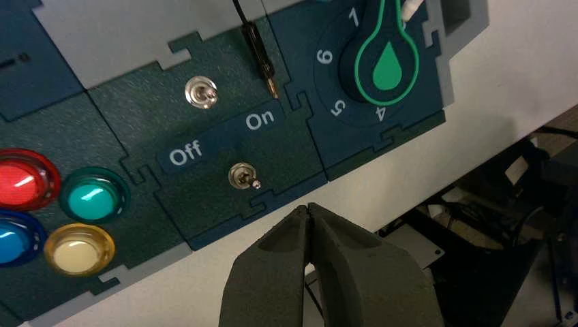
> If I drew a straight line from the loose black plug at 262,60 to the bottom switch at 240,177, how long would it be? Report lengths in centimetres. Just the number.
6.9
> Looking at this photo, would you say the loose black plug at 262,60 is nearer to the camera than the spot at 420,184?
Yes
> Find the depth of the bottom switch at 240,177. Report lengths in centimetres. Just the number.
17.9
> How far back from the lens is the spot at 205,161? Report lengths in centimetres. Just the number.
17.3
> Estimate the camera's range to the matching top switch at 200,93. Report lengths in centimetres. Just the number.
16.0
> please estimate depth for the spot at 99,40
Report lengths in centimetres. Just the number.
14.0
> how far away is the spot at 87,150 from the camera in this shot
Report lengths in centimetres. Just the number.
15.2
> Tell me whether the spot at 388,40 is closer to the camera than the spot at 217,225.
Yes
